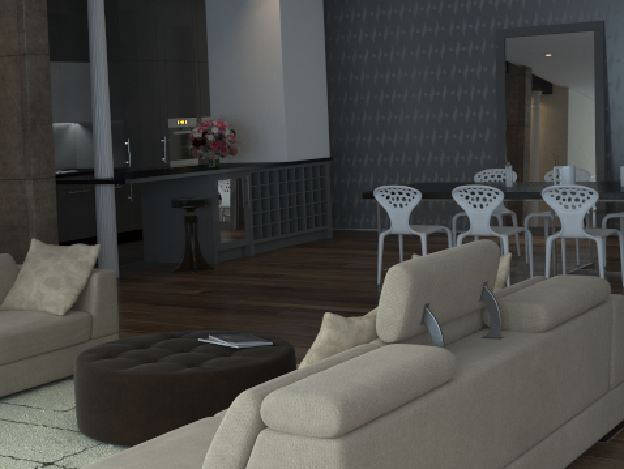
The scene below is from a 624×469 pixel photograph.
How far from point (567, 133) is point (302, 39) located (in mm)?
3046

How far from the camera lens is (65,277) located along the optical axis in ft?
21.6

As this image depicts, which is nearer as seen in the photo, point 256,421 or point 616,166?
point 256,421

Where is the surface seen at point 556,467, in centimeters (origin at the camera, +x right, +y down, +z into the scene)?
(91, 87, 450)

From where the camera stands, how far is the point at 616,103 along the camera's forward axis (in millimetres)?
12466

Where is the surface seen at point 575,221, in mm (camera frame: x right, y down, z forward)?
(1964, -106, 8846)

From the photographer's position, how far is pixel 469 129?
13357 millimetres

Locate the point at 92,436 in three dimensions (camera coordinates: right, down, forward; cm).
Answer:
(-99, 91, 524)

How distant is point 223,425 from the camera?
330 cm

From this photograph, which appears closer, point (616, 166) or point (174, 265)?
point (174, 265)

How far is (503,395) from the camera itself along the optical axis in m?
4.05

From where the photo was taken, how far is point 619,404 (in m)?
5.18

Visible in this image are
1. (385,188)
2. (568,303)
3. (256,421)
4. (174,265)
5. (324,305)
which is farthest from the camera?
(174,265)

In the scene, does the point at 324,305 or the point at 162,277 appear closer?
the point at 324,305

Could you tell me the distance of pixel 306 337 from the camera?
299 inches

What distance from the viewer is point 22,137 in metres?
9.21

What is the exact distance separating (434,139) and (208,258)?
11.4 ft

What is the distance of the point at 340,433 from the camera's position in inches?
123

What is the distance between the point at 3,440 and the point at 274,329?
286cm

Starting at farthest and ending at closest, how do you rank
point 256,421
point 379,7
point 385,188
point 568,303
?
1. point 379,7
2. point 385,188
3. point 568,303
4. point 256,421

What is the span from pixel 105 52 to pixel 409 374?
7.72m

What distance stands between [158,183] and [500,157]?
3895 mm

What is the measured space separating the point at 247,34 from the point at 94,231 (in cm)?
288
